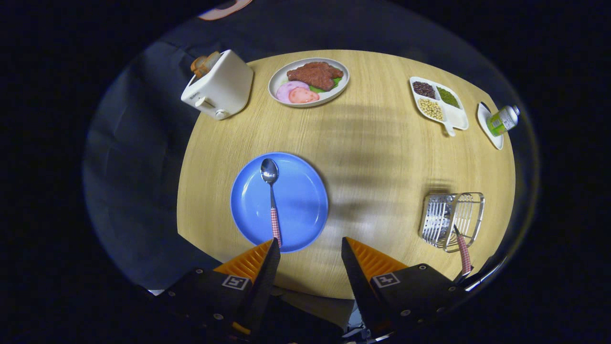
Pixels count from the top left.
Input: camera to the round wooden table at 377,157 distance pls
Tell me briefly.
Output: 27.2 cm, roughly.
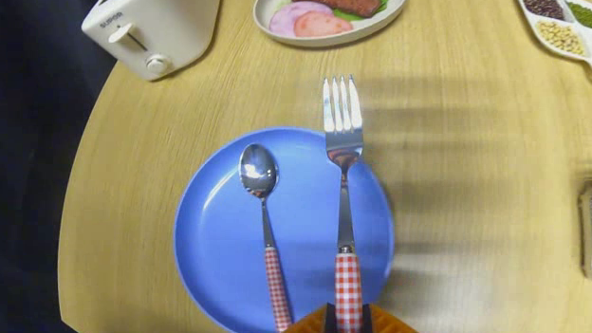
Input: camera to the spot at pixel 458,196 distance pls
Tell me briefly.
Output: 24.2 cm, roughly.
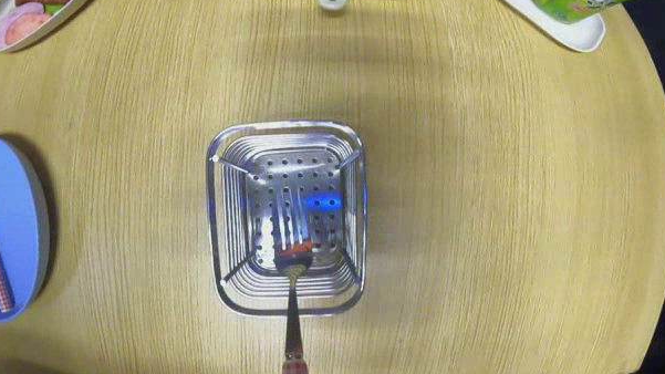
Input: camera to the round wooden table at 522,194 distance pls
Tell me briefly.
Output: 27.4 cm, roughly.
